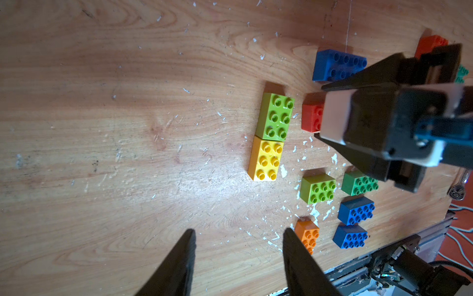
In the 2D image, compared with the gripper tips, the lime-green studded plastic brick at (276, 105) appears higher.
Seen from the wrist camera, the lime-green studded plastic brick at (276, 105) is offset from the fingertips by 42 millimeters to the right.
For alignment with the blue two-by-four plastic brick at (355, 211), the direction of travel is right.
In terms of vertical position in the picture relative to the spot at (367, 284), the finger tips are further up.
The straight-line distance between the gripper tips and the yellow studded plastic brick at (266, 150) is 112 millimeters.
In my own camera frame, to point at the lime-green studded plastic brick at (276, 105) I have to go up.
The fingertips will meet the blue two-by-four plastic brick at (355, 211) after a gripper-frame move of 206 millimeters to the right, 143 millimeters down and 147 millimeters forward.
